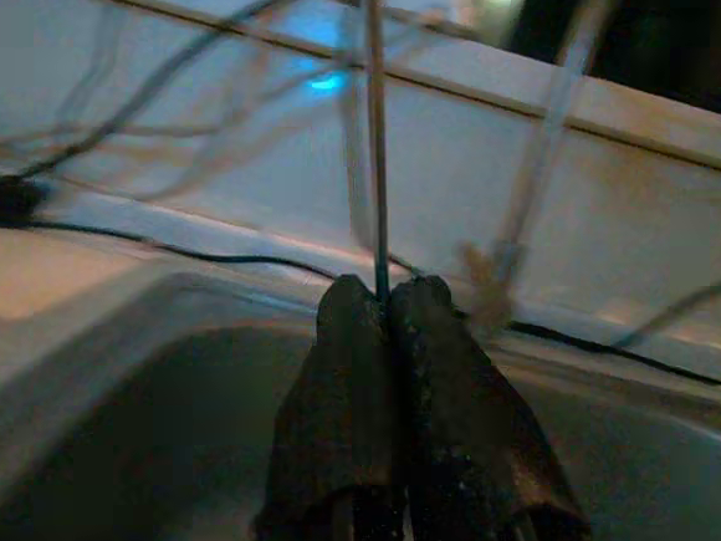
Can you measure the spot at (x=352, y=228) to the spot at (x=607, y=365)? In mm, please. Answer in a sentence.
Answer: The 3D distance between the spot at (x=352, y=228) and the spot at (x=607, y=365) comes to 261 millimeters.
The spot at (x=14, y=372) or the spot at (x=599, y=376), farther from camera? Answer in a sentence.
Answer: Seen from the camera, of the spot at (x=14, y=372) and the spot at (x=599, y=376) the further one is the spot at (x=599, y=376).
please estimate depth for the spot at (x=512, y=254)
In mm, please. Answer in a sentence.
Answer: The camera is separated from the spot at (x=512, y=254) by 408 millimeters.
